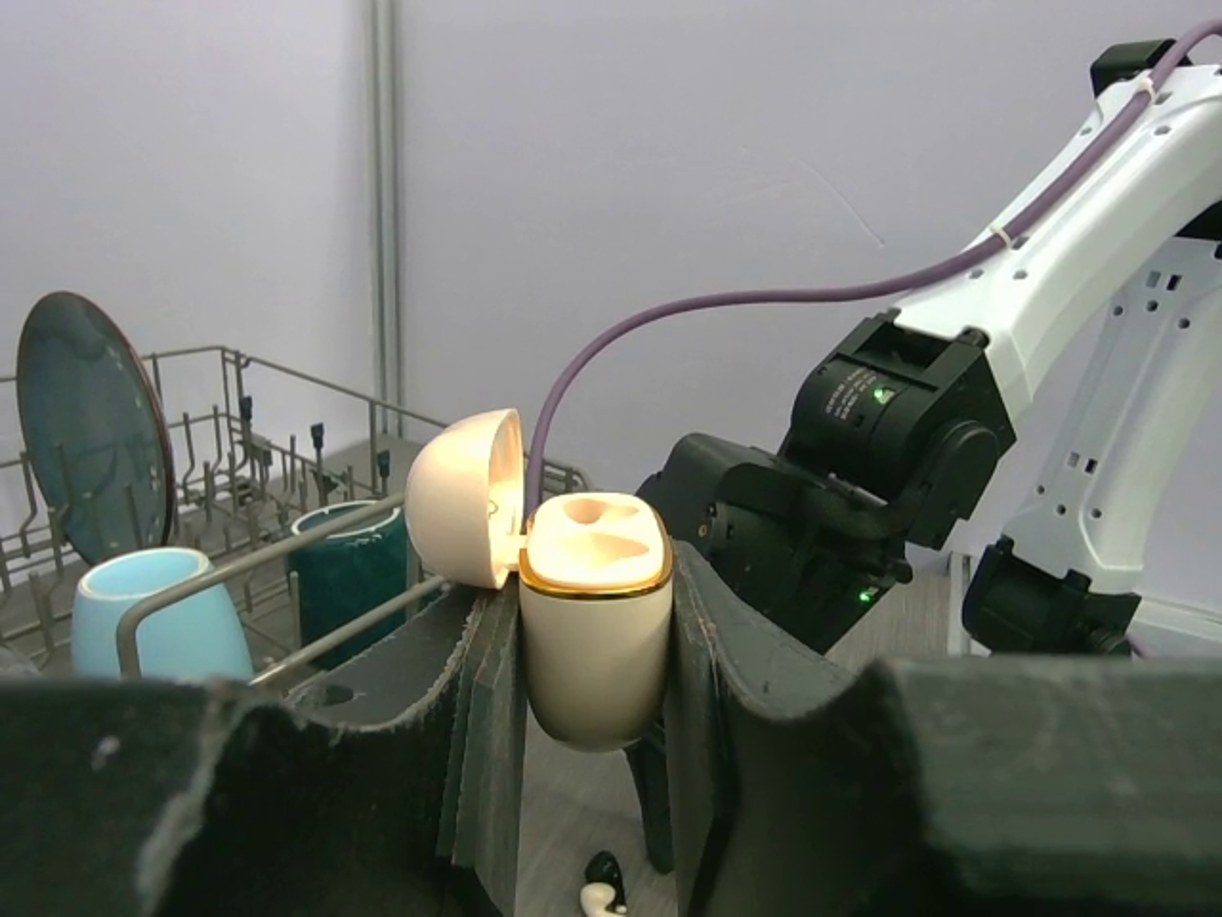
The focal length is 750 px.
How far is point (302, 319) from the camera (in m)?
0.862
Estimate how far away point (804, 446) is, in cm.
33.8
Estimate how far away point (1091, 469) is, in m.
0.420
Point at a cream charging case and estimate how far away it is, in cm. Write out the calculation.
Pixel: (592, 562)
Endpoints: (456, 424), (660, 704)
Size in the image = √((660 − 456)² + (704 − 424)²) = 346 px
Physical size ≈ 5.1 cm
Distance from the camera = focal length × physical size ÷ size in the image = 750 × 5.1 ÷ 346 = 11.1 cm
